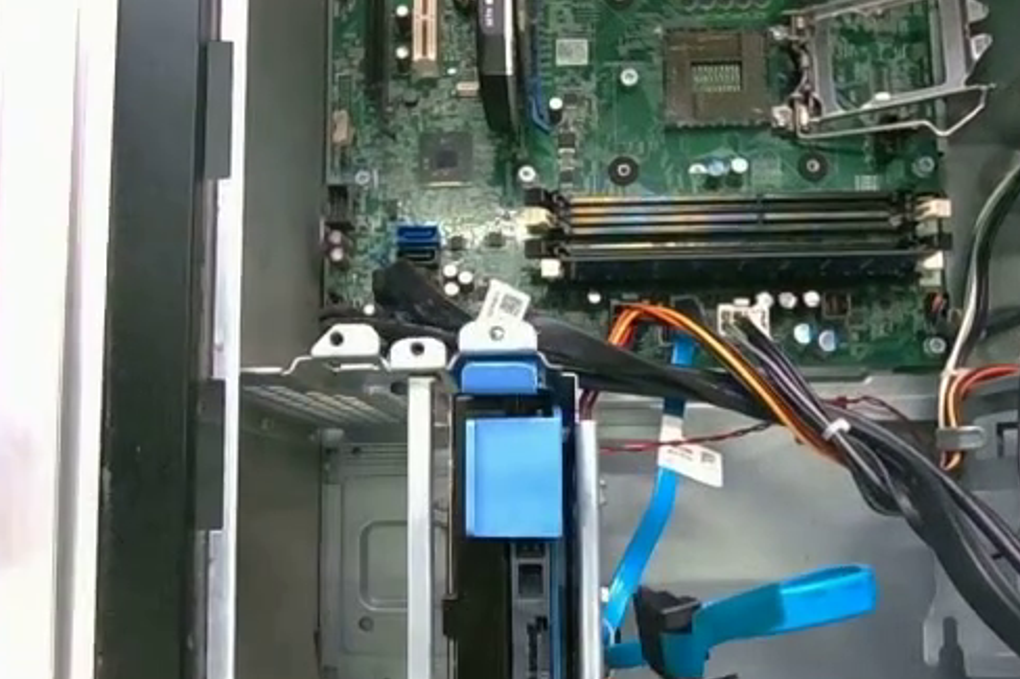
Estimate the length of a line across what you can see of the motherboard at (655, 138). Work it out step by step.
Physical size ≈ 24.2 cm
Edges: (329, 138), (939, 138)
Size in the image = 939 − 329 = 610 px
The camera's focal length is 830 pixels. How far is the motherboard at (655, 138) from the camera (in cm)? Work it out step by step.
Distance = focal length × physical size / size in the image = 830 × 24.2 / 610 = 32.9 cm
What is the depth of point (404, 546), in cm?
33.6
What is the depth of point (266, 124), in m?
0.250
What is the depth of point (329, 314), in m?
0.309
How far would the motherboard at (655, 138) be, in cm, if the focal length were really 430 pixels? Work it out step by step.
Distance = focal length × physical size / size in the image = 430 × 24.2 / 610 = 17.1 cm
